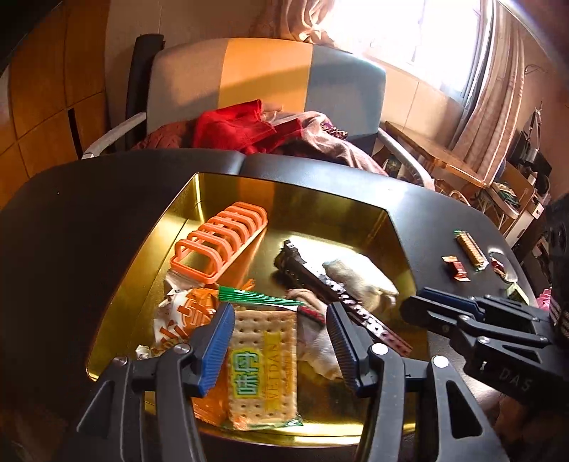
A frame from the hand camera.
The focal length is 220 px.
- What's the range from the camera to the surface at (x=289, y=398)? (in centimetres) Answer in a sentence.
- Measured from the camera, the surface at (x=289, y=398) is 12 cm away.
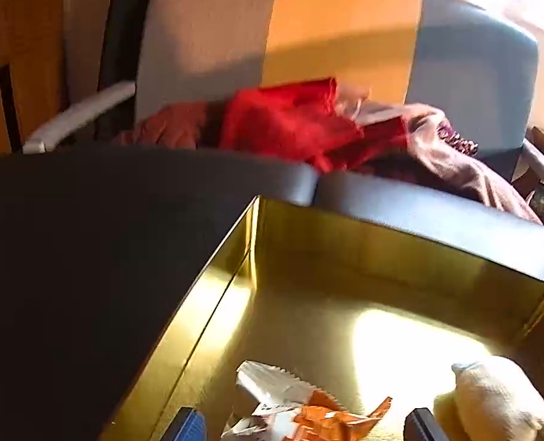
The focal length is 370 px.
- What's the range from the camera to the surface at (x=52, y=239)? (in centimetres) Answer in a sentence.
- Measured from the camera, the surface at (x=52, y=239) is 34 cm away.
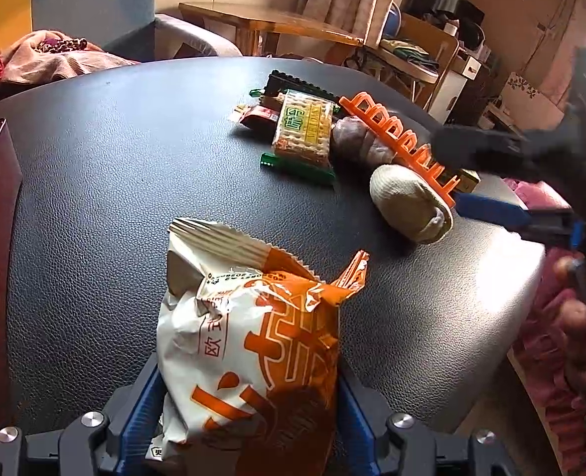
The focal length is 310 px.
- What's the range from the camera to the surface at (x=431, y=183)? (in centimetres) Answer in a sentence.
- Measured from the camera, the surface at (x=431, y=183) is 23 cm away.
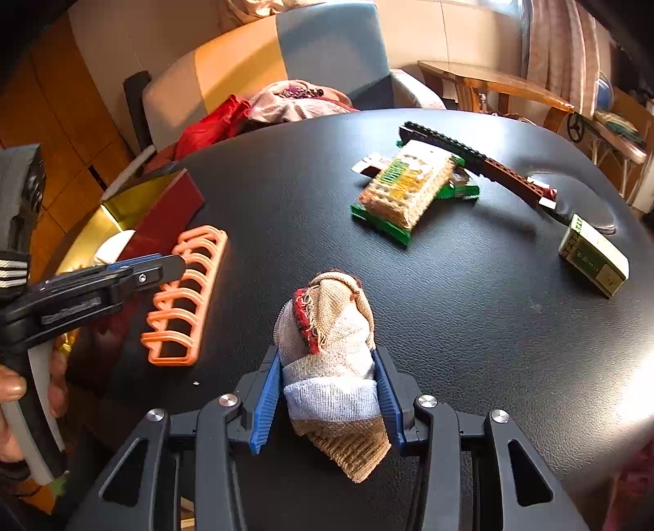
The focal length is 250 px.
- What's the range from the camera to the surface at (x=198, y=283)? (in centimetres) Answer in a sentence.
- Measured from the camera, the surface at (x=198, y=283) is 20 cm away.
